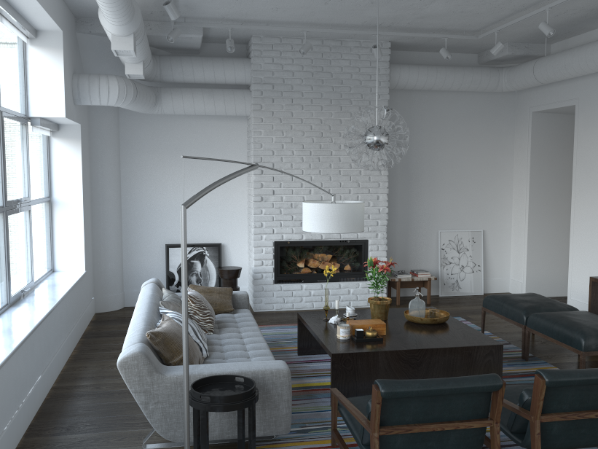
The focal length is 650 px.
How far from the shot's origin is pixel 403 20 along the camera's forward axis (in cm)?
669

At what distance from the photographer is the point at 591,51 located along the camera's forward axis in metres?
6.41

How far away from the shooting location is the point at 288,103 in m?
7.57

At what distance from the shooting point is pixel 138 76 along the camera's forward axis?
6475mm

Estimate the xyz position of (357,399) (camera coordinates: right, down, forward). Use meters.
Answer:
(0.35, 1.05, 3.86)

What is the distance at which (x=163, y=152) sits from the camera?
794 cm

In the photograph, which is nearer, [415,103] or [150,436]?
[150,436]

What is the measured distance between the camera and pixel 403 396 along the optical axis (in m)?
3.00

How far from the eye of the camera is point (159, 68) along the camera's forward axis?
7.38 metres

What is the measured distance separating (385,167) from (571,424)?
8.67 feet

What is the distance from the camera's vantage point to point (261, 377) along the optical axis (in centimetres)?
372

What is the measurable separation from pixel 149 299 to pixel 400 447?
256cm

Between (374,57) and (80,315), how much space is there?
4405 mm

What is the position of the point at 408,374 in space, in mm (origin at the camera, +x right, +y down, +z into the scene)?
(794, 1080, 4634)

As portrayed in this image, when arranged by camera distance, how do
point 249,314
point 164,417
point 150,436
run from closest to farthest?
1. point 164,417
2. point 150,436
3. point 249,314

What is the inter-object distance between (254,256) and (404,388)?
4766mm

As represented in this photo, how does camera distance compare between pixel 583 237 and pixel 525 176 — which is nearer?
pixel 583 237

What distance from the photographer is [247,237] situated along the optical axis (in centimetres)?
821

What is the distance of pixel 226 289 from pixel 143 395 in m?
2.40

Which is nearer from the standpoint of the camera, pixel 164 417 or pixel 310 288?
pixel 164 417

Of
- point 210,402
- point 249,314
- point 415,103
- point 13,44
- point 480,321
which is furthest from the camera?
point 13,44

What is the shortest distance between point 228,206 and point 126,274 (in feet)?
4.93

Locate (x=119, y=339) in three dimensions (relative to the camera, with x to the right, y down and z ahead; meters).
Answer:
(-1.79, 1.15, 6.46)
